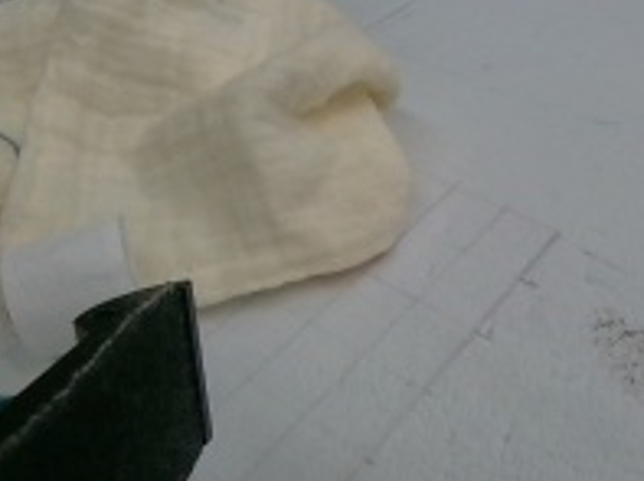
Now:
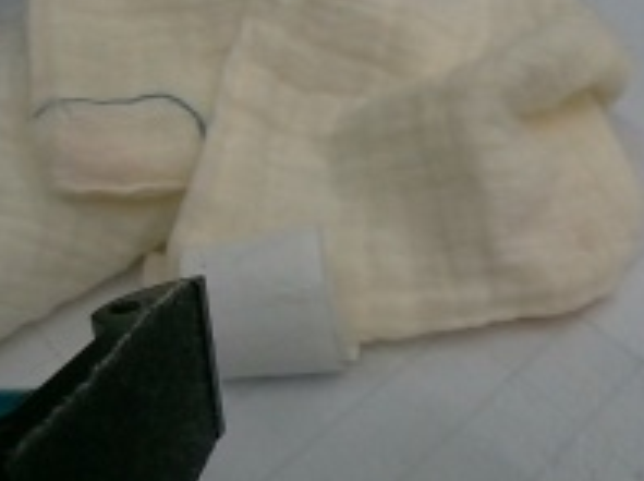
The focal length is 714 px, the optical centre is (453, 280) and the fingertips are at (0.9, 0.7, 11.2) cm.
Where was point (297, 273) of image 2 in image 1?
[102, 256]
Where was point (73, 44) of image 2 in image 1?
out of view
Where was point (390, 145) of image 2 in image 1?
[183, 149]
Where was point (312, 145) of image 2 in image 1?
[121, 159]
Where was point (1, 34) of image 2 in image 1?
out of view
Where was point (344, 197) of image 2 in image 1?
[152, 198]
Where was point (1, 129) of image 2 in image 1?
out of view
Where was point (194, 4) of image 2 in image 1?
[3, 52]
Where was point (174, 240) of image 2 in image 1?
out of view
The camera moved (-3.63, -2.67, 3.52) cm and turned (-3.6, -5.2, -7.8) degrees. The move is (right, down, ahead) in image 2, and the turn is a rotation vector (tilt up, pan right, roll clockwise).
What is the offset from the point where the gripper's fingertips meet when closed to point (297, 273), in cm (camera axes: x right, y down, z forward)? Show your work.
Match in image 1: (102, 256)
Lens distortion: small
Corrected for the turn = (102, 256) rotated by (3.6, 5.2, 7.8) degrees = (186, 171)
Disparity in x = 186 - 297 = -111 px
Pixels from centre = 186 - 453 = -267 px
Depth = (focal length * move right - pixels from centre * move ahead) / disparity = (714 * (-3.63) - (-267) * 3.52) / (-111) = (-2591.82 - (-939.84)) / (-111) = -1651.98 / (-111) = 14.9 cm
Right of the camera = (x - centre x) * depth / focal length = (297 - 453) * 14.9 / 714 = -3.3 cm
Down from the camera = (y - centre y) * depth / focal length = (273 - 280) * 14.9 / 714 = -0.1 cm
Offset = (right, down, depth) - fingertips = (-3.3, -0.1, 14.9) - (0.9, 0.7, 11.2) = (-4.2, -0.8, 3.7) cm
Would the fingertips close on that exact spot? no
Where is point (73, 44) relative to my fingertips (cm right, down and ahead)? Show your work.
Match in image 1: out of view, so can't triangulate
Estimated depth: about 16.2 cm
Right of the camera = (x - centre x) * depth / focal length = (73 - 453) * 16.2 / 714 = -8.6 cm
Down from the camera = (y - centre y) * depth / focal length = (44 - 280) * 16.2 / 714 = -5.4 cm
Offset = (right, down, depth) - fingertips = (-8.6, -5.4, 16.2) - (0.9, 0.7, 11.2) = (-9.5, -6.1, 5.0) cm
Would the fingertips close on that exact spot? no
